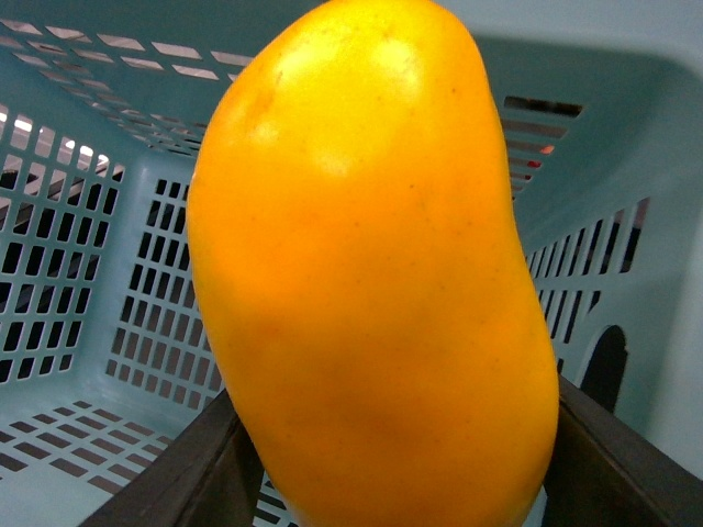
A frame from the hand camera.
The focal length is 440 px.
**What distance is there between the mango near x=374, y=286 and point x=11, y=211? Tell me briefly.**
Close to 302 millimeters.

**Is point x=216, y=71 at a shallower depth than point x=575, y=399? Return a boolean.**
false

**Less than 84 millimeters from the camera: is that where the mango near x=374, y=286 is? Return a boolean.**
true

**Could you tell me how far apart point x=102, y=158 and point x=575, y=399 really are? Answer in a sentence.**
They're about 357 millimeters apart.

**Looking at this photo, is point x=91, y=331 farther from the camera than point x=442, y=286? Return a boolean.**
true

